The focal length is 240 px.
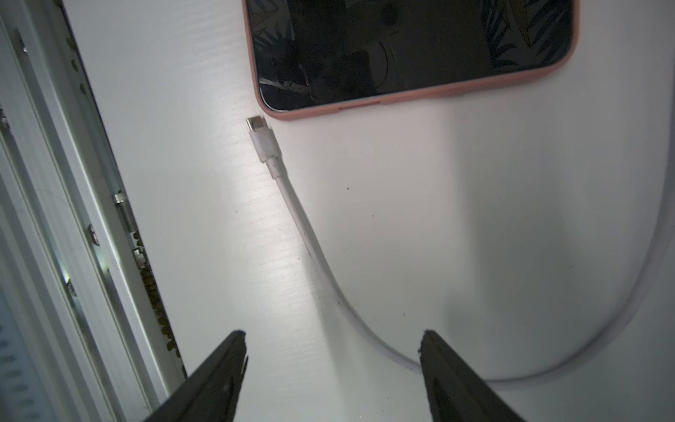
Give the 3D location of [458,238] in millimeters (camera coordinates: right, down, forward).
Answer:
(70, 16, 131)

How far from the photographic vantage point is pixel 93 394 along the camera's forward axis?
0.548ft

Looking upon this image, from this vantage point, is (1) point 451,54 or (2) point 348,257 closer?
(1) point 451,54

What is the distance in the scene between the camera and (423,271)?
5.32 inches

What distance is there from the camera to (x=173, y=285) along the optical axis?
152 millimetres

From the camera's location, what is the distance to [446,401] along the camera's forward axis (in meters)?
0.079

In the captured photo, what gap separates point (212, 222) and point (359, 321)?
0.344 ft

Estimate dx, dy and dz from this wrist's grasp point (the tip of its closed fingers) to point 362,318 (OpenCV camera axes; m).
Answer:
(0.018, 0.012, 0.047)

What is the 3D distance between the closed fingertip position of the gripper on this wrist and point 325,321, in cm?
5.2

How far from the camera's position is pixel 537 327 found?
0.133 meters

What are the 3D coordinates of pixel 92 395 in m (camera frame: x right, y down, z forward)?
(-0.169, 0.124, 0.167)

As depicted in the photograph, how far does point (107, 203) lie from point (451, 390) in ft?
0.672

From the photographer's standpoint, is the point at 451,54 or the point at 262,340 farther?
the point at 262,340

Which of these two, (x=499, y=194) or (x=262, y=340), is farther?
(x=262, y=340)

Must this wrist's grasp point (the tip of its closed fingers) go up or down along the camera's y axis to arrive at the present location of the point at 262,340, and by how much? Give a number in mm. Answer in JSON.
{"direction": "down", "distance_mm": 28}

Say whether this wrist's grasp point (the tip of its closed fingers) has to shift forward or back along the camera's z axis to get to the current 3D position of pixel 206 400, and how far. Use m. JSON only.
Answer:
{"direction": "back", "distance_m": 0.027}

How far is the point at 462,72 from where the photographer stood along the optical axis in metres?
0.110

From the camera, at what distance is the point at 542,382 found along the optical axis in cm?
13.7

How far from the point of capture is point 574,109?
117 millimetres

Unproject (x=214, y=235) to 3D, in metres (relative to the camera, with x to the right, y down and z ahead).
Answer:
(-0.071, 0.016, 0.145)

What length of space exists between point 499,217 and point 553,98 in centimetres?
6.0

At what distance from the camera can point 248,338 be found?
0.152 metres

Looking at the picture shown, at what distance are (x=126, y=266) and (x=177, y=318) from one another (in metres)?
0.046

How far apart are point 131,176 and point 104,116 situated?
0.119 ft

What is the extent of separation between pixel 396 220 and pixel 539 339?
10.3 centimetres
